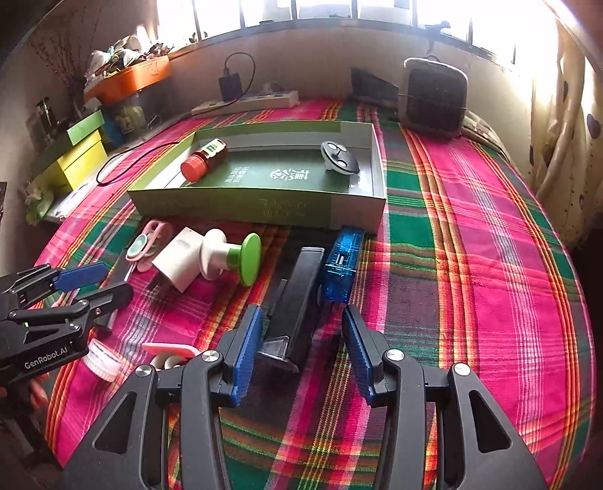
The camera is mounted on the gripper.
> From the camera, how far is the green tray box seen at x=264, y=205?
The green tray box seen at x=264, y=205 sits about 6.6 inches away.
> in the picture how much farther away point x=253, y=65 is than the white-and-green knob seen at x=236, y=256
Roughly 11.8 inches.
> does point x=375, y=384 exceed 1 inch in distance from the camera
Yes.
> Compute the depth of the red-capped bottle seen at x=202, y=160 in camera coordinates.
Around 8.8 inches.
> Assess if the dark heater seen at x=433, y=98 is at a larger distance from the camera than the blue box seen at x=343, y=264.
Yes.
> Distance of point x=182, y=357 from the lens?
It's about 4.1 inches away.
